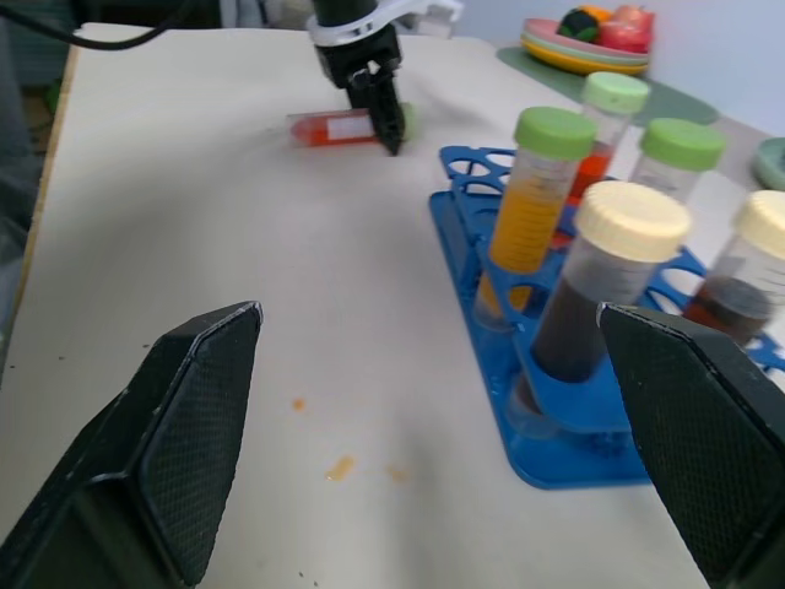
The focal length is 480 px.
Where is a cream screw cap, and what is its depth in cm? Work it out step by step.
Pixel: (628, 220)
Edges: (581, 202), (681, 240)
Size in the image = √((681 − 581)² + (240 − 202)²) = 107 px
Physical size ≈ 3.3 cm
Distance = focal length × physical size ÷ size in the image = 480 × 3.3 ÷ 107 = 14.8 cm
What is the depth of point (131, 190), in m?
0.344
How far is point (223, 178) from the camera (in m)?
0.370
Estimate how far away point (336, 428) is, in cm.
21.4
